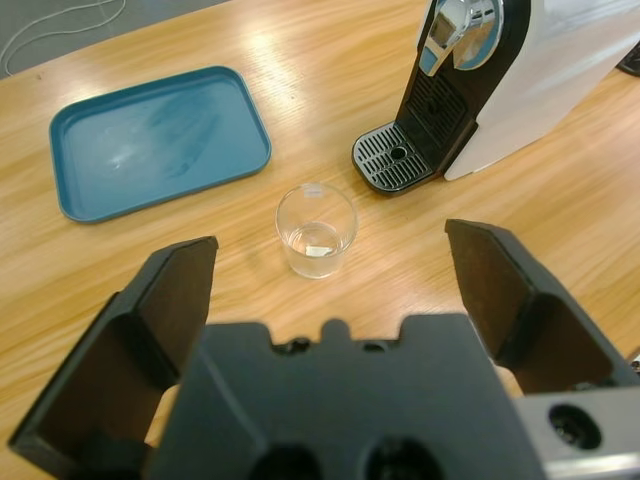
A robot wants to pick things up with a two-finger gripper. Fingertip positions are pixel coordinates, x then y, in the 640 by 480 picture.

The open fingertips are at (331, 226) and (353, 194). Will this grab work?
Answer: Yes

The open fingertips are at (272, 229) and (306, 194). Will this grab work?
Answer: No

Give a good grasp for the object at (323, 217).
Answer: [[271, 220], [361, 213]]

